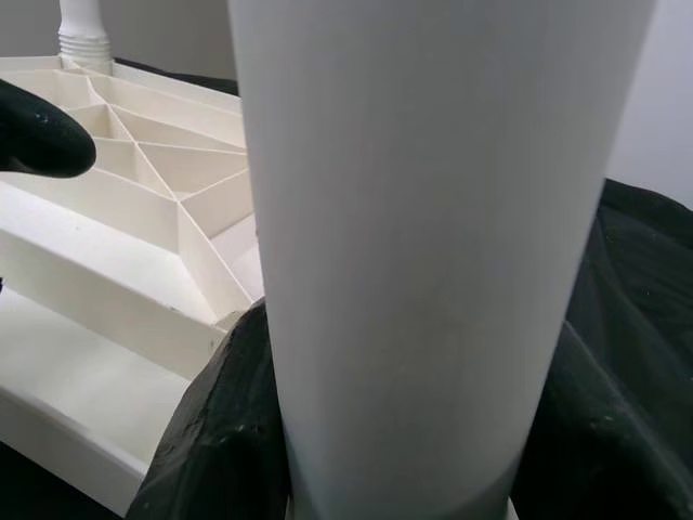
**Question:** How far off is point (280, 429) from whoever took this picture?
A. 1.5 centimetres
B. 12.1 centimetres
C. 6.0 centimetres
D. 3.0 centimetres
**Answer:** C. 6.0 centimetres

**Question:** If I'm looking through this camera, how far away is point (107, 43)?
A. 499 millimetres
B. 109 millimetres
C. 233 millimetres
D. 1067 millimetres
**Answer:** A. 499 millimetres

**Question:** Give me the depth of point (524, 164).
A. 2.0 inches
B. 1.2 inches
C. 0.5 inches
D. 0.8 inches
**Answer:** A. 2.0 inches

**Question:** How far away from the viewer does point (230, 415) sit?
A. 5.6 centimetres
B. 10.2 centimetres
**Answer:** A. 5.6 centimetres

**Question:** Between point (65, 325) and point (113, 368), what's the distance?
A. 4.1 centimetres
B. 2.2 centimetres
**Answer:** A. 4.1 centimetres

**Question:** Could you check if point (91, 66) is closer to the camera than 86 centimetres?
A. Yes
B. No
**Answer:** A. Yes

